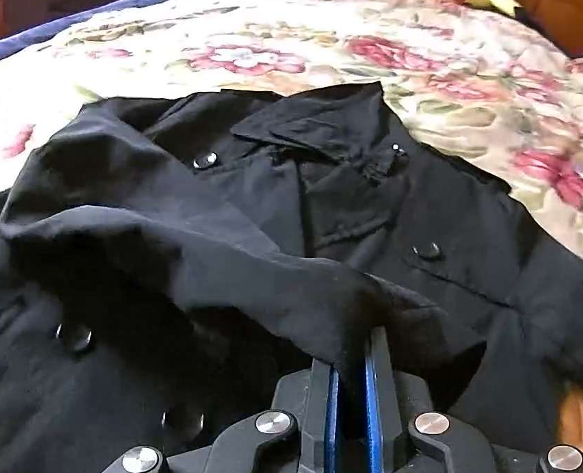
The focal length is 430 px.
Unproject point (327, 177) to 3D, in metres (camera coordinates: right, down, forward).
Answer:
(0.034, -0.058, 0.418)

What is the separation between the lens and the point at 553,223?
437 millimetres

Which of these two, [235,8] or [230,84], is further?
[235,8]

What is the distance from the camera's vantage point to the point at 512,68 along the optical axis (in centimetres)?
96.3

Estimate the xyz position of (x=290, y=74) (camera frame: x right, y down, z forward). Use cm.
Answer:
(-0.6, -25.9, 65.6)

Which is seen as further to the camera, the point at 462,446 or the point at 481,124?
the point at 481,124

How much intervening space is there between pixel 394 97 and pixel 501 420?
535 mm

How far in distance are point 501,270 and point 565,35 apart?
4.991 feet

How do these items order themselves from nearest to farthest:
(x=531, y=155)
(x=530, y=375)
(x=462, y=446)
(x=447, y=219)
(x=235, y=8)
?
(x=462, y=446), (x=530, y=375), (x=447, y=219), (x=531, y=155), (x=235, y=8)

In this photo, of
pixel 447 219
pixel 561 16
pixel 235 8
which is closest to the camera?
pixel 447 219

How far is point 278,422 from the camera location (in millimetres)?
73

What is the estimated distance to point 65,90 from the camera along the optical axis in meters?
0.545

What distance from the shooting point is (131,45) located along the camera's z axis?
27.69 inches

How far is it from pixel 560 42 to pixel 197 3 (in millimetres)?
1349

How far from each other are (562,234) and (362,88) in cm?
31.5

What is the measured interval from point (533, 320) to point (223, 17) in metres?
0.879

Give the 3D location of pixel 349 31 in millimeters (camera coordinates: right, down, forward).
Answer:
(126, -488, 932)

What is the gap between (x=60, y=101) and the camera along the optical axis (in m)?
0.518

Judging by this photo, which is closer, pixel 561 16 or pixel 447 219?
pixel 447 219

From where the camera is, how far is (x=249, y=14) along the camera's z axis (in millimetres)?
918

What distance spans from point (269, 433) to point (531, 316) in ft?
1.023

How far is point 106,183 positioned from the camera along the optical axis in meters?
0.307

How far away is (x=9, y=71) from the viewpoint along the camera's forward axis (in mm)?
582
